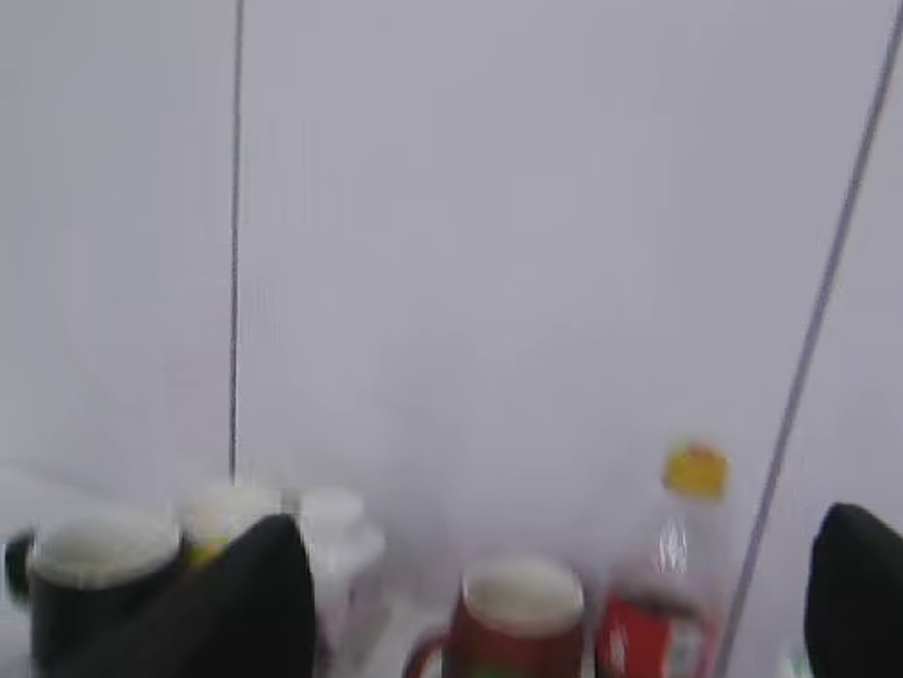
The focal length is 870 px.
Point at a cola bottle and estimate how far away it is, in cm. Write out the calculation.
Pixel: (657, 635)
Edge pixels: (602, 622), (714, 654)
Size in the image = sqrt((714 - 602)**2 + (654 - 622)**2) = 116 px
Physical size ~ 5.6 cm
Depth = focal length * physical size / size in the image = 870 * 5.6 / 116 = 42.0 cm
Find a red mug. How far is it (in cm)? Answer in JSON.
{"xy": [519, 616], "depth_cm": 54.4}
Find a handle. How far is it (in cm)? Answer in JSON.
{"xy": [426, 648], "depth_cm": 54.9}
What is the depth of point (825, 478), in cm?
50.7
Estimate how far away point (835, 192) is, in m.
0.46
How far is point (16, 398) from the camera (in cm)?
73.2
